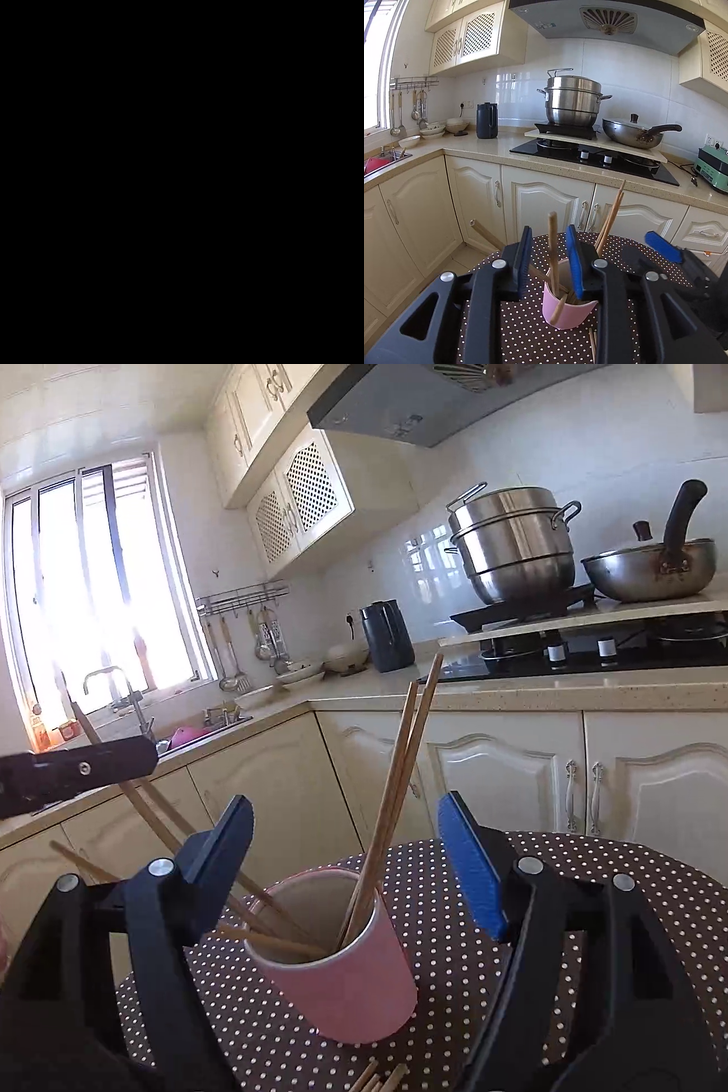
point-to-point distance the cup at (344, 975)–the spot at pixel (404, 852):
0.238 meters
camera-to-cup at (344, 975) distance:
0.139 meters
the spot at pixel (108, 858) vs the spot at pixel (306, 727) nearer:
the spot at pixel (108, 858)
the spot at pixel (404, 852) range from camera:
0.370 meters
sensor-to-spot at pixel (254, 754) distance:
0.977 meters
the spot at pixel (135, 467) z-depth:
1.133 meters
est. distance the spot at pixel (135, 467) to the spot at pixel (254, 754):
1.713 meters
